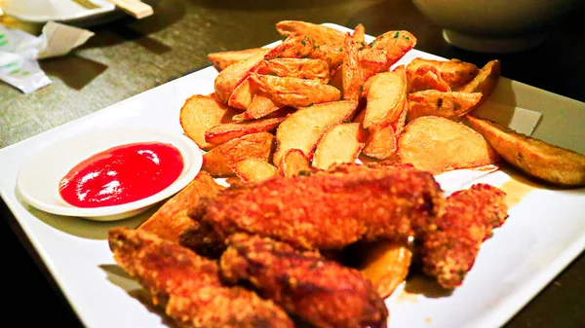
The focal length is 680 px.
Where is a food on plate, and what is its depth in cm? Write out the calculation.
Location: (326, 206)
Opposite edges: (191, 216), (443, 199)
Size in the image = √((443 − 191)² + (216 − 199)²) = 253 px
Physical size ≈ 9.3 cm
Depth = focal length × physical size ÷ size in the image = 680 × 9.3 ÷ 253 = 25.0 cm
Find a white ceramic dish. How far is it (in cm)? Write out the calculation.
Location: (87, 146)
Opposite edges: (17, 183), (202, 158)
Size in the image = √((202 − 17)² + (183 − 158)²) = 187 px
Physical size ≈ 9.3 cm
Depth = focal length × physical size ÷ size in the image = 680 × 9.3 ÷ 187 = 33.8 cm
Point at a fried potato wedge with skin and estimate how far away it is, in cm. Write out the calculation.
Location: (443, 145)
Opposite edges: (398, 140), (496, 153)
Size in the image = √((496 − 398)² + (153 − 140)²) = 99 px
Physical size ≈ 4.8 cm
Depth = focal length × physical size ÷ size in the image = 680 × 4.8 ÷ 99 = 33.0 cm
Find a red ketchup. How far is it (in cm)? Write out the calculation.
Location: (122, 174)
Opposite edges: (59, 192), (181, 158)
Size in the image = √((181 − 59)² + (192 − 158)²) = 127 px
Physical size ≈ 6.1 cm
Depth = focal length × physical size ÷ size in the image = 680 × 6.1 ÷ 127 = 32.7 cm
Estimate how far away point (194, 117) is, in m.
0.371
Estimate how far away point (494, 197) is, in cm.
28.2
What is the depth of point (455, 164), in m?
0.328
